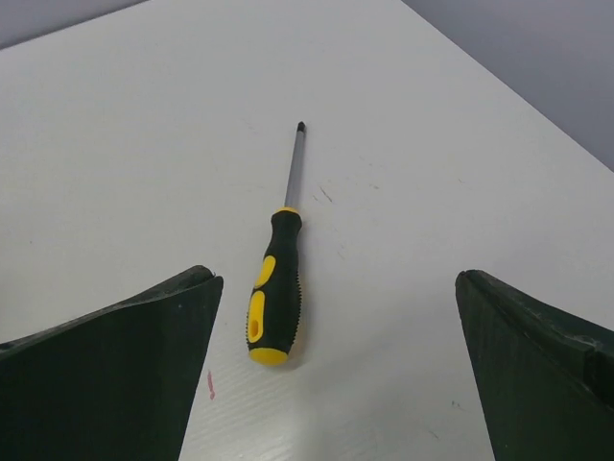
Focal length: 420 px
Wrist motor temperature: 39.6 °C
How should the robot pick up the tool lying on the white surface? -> Grasp it firmly around its thick handle and keep the tip pointed away from people.
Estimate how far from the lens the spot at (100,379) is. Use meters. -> 0.082
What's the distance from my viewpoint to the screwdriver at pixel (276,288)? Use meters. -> 0.237
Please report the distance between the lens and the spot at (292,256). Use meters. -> 0.257
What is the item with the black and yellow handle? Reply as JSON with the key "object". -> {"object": "screwdriver"}
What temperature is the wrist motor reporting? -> 39.6 °C
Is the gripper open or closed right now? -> It is open.
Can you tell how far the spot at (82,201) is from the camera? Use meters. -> 0.342
